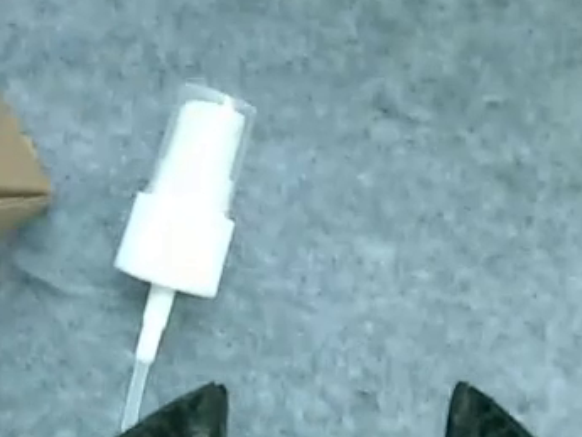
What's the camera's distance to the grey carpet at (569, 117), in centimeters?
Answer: 16.9 centimeters
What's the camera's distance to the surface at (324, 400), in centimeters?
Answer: 17.3 centimeters
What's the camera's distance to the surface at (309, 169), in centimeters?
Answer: 17.3 centimeters
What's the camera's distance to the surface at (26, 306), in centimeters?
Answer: 17.9 centimeters
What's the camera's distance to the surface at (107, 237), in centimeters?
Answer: 17.7 centimeters
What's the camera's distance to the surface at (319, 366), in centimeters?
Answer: 17.3 centimeters
